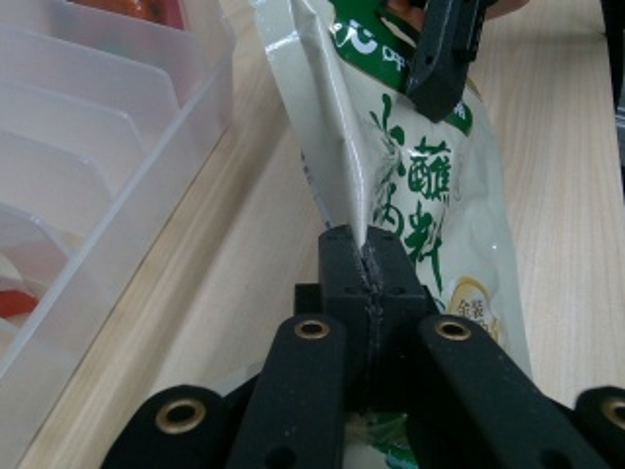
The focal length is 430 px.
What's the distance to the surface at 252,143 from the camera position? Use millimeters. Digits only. 235
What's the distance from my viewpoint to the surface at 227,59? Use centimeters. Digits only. 19.8
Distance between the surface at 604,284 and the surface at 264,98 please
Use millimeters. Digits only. 205
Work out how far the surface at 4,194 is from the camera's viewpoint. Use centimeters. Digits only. 18.2
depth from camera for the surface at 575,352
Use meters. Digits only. 0.178
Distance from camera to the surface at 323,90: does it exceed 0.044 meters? Yes.
